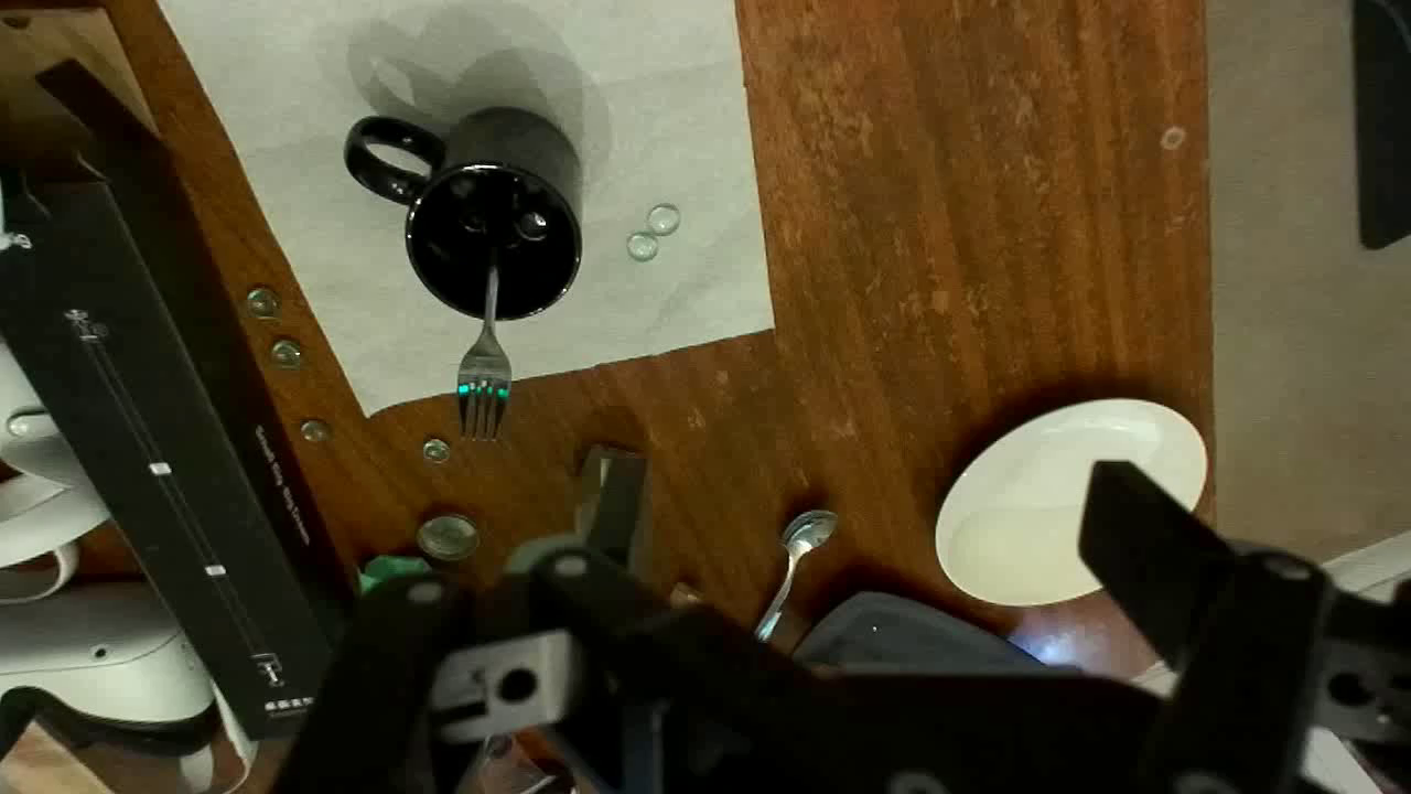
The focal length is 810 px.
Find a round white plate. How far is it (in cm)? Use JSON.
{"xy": [1009, 529], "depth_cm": 67.5}
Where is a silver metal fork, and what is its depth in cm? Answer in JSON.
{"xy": [485, 369], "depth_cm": 39.1}
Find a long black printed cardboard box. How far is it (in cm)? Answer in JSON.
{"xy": [167, 441], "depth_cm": 45.4}
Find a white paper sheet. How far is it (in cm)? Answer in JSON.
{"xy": [684, 110], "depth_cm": 45.6}
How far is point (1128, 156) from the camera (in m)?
0.51
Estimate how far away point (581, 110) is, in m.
0.45
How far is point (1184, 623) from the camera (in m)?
0.13
